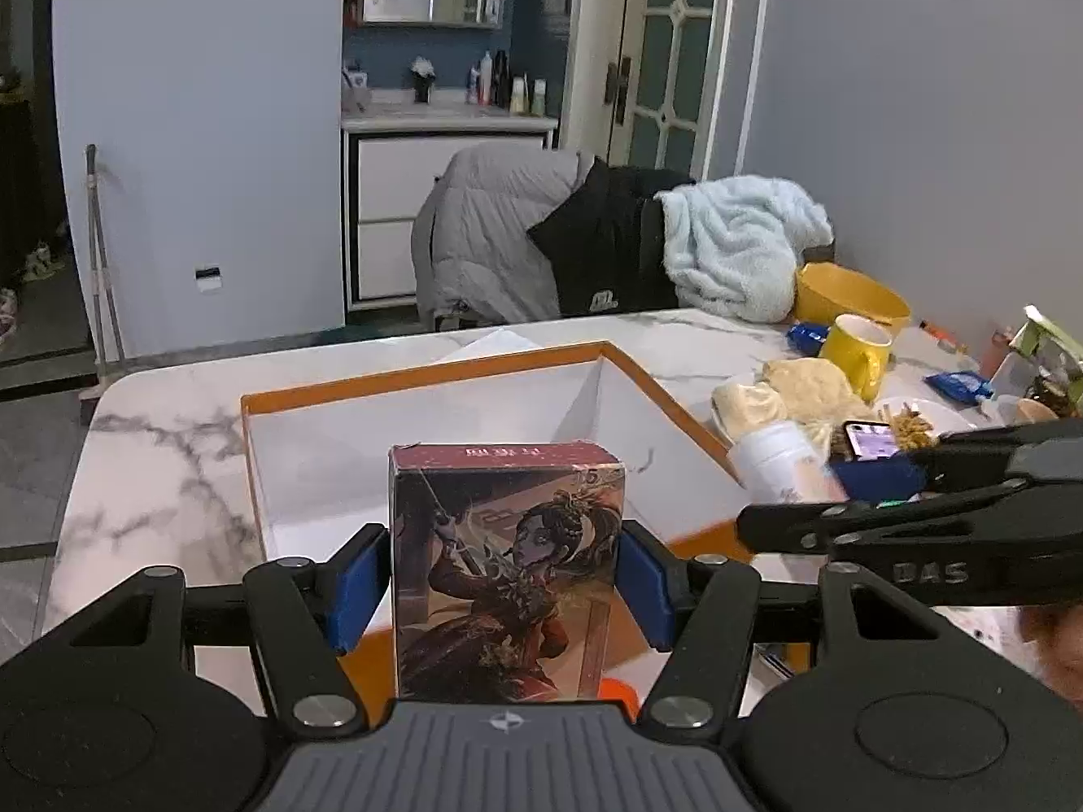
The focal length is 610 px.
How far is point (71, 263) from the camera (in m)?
2.72
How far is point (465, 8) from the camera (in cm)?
223.2
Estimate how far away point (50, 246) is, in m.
2.76
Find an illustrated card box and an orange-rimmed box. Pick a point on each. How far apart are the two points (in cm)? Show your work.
Illustrated card box: at (503, 536), depth ~ 12.8 cm
Orange-rimmed box: at (317, 441), depth ~ 43.1 cm
Offset across the image ~ 13.8 cm
Depth offset = 43.1 - 12.8 = 30.3 cm
Straight-line distance = sqrt(offset across the image**2 + depth offset**2) = sqrt(13.8**2 + 30.3**2) = 33.3 cm
